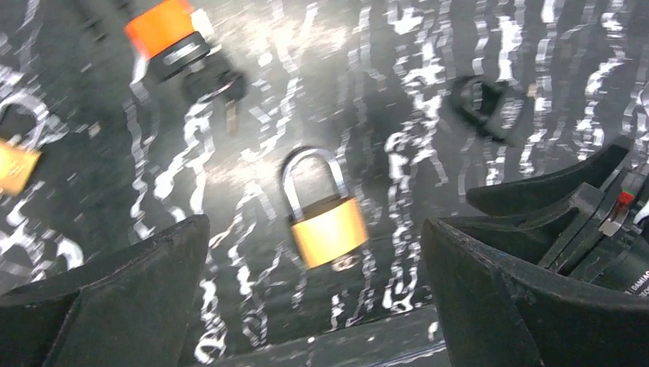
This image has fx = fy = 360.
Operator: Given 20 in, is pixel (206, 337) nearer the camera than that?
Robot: Yep.
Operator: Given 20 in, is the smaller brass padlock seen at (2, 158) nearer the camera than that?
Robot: Yep.
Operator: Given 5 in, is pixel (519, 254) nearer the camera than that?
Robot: Nope.
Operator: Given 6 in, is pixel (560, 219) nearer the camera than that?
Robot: Nope.
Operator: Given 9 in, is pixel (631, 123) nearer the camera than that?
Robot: Nope.
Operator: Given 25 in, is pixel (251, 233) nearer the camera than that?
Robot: Yep.
